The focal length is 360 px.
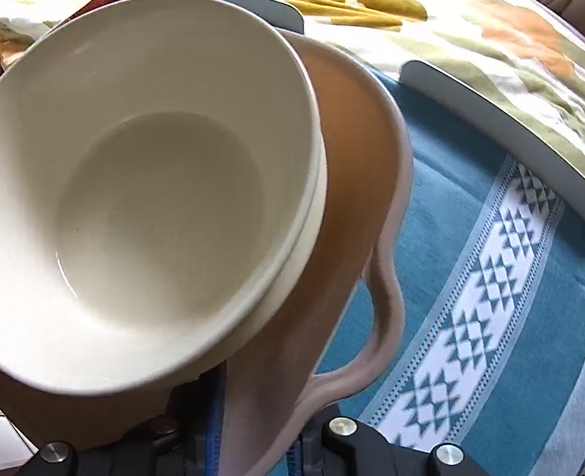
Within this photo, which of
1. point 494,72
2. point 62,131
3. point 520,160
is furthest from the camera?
point 494,72

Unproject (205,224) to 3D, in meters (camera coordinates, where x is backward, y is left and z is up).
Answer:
(-0.122, 0.030, 0.005)

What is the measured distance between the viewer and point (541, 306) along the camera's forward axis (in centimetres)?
21.2

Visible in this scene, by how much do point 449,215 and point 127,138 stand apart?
0.213 metres

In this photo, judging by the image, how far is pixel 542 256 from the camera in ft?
0.742

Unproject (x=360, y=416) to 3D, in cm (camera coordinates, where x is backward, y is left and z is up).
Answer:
(-18.8, -4.3, -10.3)

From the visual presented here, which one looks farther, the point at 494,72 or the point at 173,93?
the point at 494,72

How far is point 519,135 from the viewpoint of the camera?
24.6 centimetres

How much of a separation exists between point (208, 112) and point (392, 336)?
99mm

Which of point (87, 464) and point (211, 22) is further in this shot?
point (211, 22)

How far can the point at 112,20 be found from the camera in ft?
0.311

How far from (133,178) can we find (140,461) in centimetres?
10.4

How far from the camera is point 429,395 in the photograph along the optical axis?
0.192 meters

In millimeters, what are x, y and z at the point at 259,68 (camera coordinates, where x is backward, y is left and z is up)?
(-99, 9, 52)

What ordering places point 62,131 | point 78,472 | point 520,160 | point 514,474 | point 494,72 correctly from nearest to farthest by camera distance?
point 78,472 → point 62,131 → point 514,474 → point 520,160 → point 494,72

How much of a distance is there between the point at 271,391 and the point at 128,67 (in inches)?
4.80

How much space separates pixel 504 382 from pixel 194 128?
0.770 feet

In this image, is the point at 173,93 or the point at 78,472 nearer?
the point at 78,472

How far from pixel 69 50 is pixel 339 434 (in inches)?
5.85

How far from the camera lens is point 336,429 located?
7.6 cm

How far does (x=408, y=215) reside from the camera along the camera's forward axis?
240 millimetres

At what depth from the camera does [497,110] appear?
245 mm

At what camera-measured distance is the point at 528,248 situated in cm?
22.9
